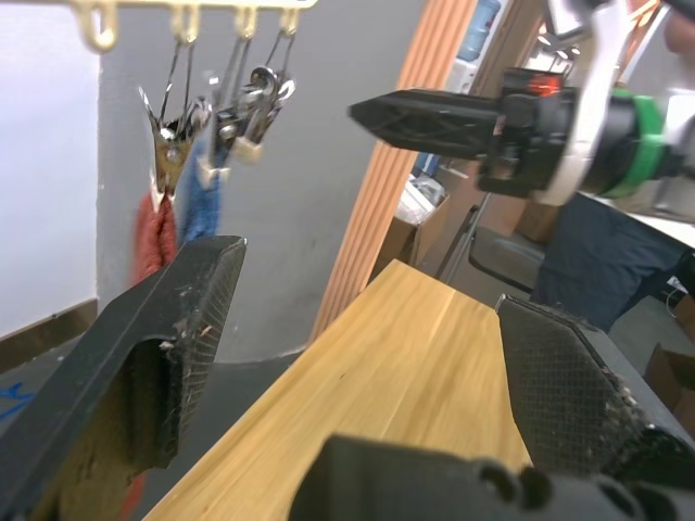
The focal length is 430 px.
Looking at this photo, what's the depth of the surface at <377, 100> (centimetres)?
20.2 centimetres
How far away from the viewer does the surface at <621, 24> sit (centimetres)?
17.2 centimetres
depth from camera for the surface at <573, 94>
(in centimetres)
18.8 centimetres
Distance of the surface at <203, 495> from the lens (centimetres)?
27.9 centimetres
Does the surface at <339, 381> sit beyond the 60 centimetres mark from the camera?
no
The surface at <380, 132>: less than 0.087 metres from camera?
no
